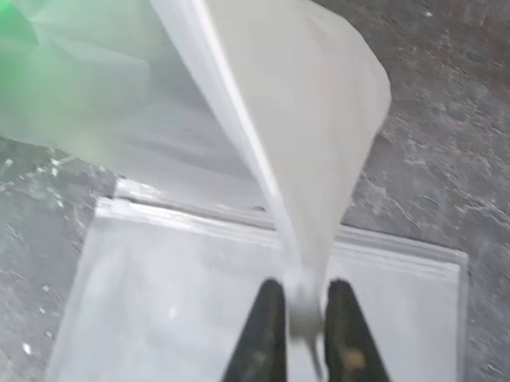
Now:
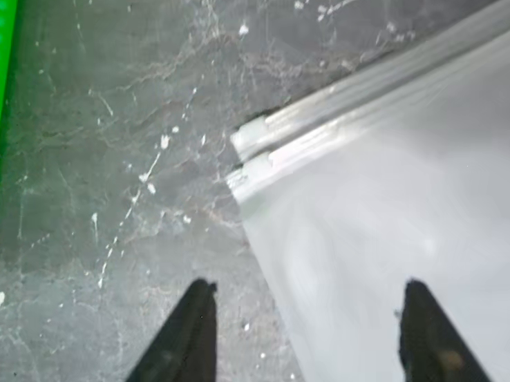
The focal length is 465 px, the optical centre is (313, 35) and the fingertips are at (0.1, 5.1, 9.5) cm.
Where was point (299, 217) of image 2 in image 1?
[120, 247]
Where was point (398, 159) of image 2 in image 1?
[190, 255]
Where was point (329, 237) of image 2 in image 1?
[126, 270]
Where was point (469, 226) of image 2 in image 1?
[199, 316]
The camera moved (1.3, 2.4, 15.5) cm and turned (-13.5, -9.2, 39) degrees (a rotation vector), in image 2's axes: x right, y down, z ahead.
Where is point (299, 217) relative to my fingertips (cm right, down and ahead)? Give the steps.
Same point in image 1: (120, 247)
Lens distortion: small, but non-square pixels can throw off triangulation
Depth ≈ 18.8 cm
Right of the camera ≈ -0.6 cm
Down from the camera ≈ 6.8 cm
From the fingertips = (right, down, depth) − fingertips = (-0.6, 6.8, 18.8) − (0.1, 5.1, 9.5) = (-0.7, 1.7, 9.3) cm
Between the fingers? no
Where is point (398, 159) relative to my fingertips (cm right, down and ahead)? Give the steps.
Same point in image 1: (190, 255)
Lens distortion: small, but non-square pixels can throw off triangulation
Depth ≈ 18.0 cm
Right of the camera ≈ 3.3 cm
Down from the camera ≈ 4.5 cm
From the fingertips = (right, down, depth) − fingertips = (3.3, 4.5, 18.0) − (0.1, 5.1, 9.5) = (3.2, -0.6, 8.5) cm
Between the fingers? no
